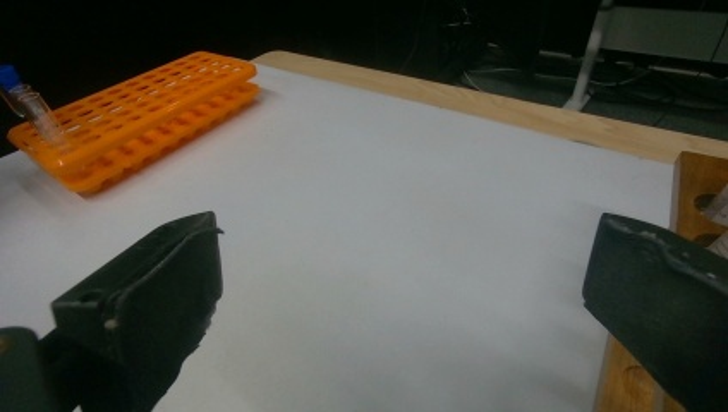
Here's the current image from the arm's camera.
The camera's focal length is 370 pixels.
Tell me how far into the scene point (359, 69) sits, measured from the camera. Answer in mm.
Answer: The depth is 584 millimetres.
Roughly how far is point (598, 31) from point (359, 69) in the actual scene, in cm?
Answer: It comes to 124.9 centimetres.
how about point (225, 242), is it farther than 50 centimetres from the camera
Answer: no
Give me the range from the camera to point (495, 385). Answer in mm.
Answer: Its depth is about 201 millimetres.
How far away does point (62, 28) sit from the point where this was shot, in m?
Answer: Looks like 0.666 metres.
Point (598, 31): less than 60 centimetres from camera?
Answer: no
